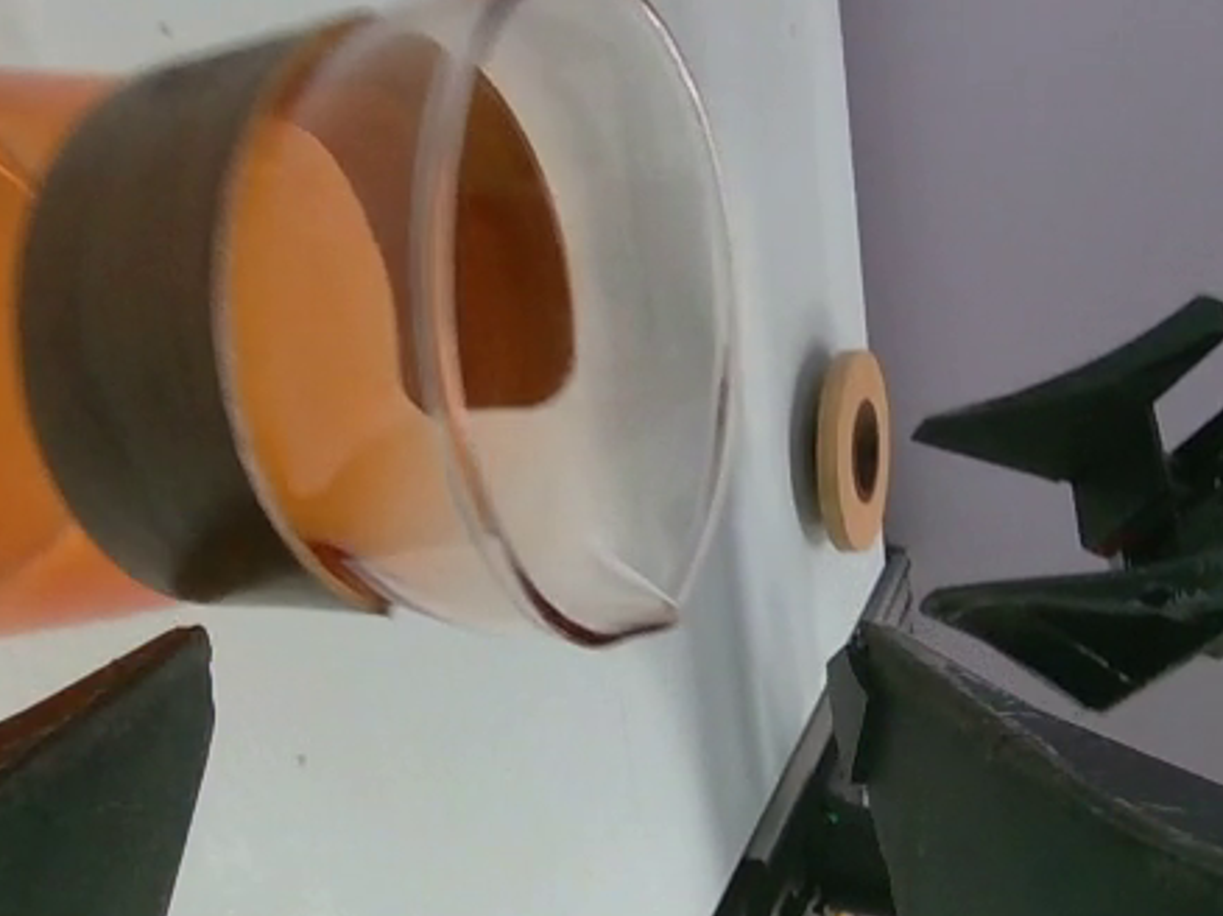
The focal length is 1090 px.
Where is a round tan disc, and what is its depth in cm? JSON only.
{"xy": [853, 397], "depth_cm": 62.6}
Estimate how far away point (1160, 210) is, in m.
0.704
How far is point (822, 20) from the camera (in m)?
0.649
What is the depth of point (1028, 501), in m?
0.824
